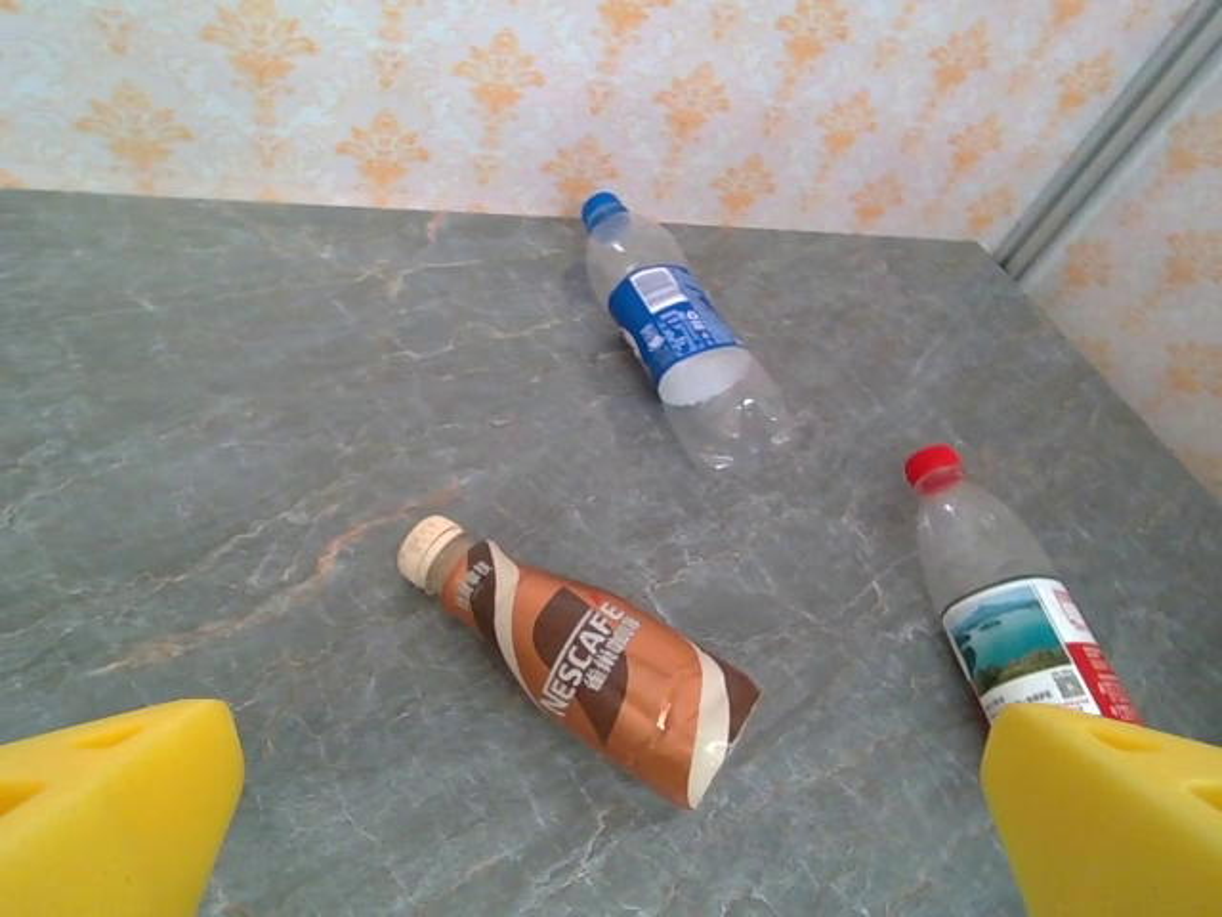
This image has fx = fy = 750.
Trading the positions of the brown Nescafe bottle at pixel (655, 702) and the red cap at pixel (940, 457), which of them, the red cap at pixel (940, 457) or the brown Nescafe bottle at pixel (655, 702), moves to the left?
the red cap
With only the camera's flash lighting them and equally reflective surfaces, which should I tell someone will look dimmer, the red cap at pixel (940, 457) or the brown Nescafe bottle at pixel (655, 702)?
the red cap
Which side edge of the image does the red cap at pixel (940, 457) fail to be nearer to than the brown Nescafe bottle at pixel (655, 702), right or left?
left
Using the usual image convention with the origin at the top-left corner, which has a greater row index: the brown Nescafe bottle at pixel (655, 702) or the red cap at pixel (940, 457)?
the brown Nescafe bottle
